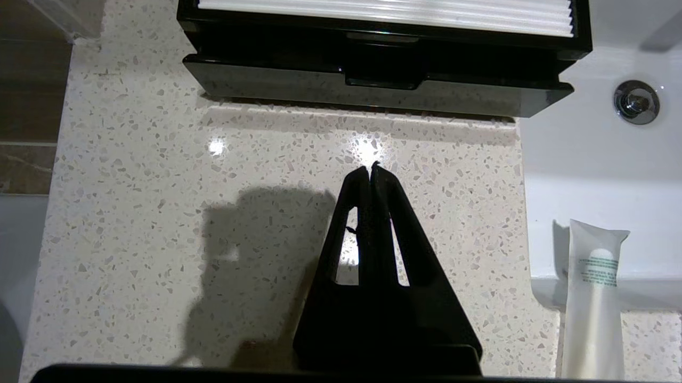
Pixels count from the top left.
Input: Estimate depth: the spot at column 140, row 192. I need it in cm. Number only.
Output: 22.2
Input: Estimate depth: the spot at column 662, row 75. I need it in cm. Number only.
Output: 43.4
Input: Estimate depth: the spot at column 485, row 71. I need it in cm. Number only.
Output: 19.4
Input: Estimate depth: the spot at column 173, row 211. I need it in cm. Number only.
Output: 22.2
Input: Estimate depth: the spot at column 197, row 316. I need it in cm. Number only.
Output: 21.3
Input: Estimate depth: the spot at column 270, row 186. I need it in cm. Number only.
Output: 22.8
